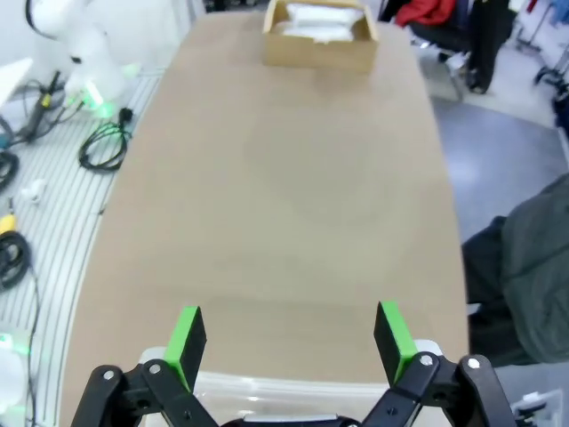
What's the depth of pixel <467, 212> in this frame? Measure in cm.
156.3
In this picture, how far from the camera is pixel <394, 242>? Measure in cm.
47.9
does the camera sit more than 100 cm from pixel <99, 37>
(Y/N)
N.
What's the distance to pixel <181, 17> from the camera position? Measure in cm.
165.5
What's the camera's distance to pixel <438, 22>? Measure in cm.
169.2
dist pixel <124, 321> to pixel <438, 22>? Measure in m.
2.309
